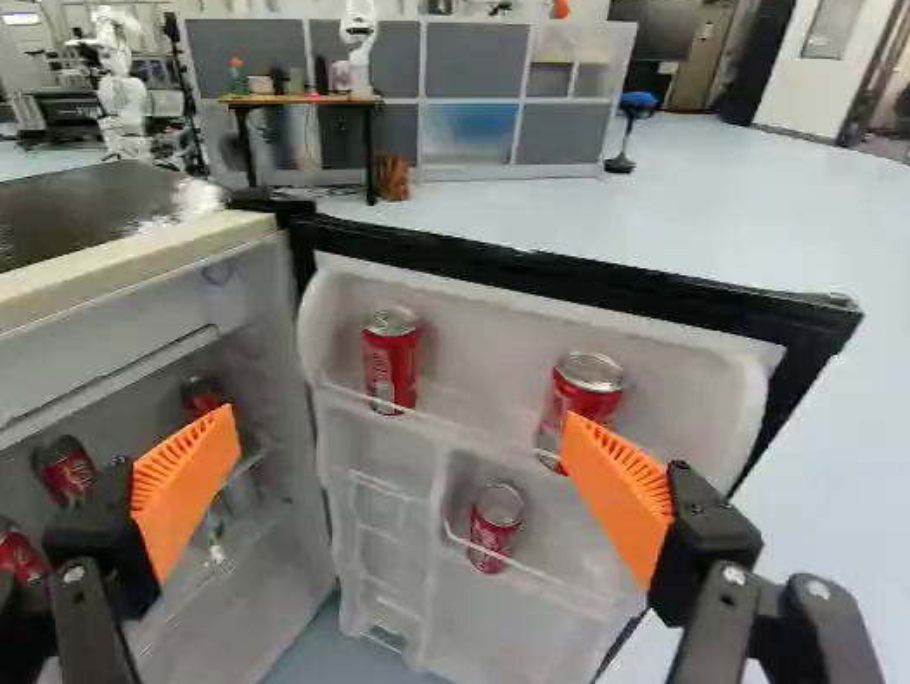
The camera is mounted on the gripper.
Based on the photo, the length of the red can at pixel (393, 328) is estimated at 0.092 metres.
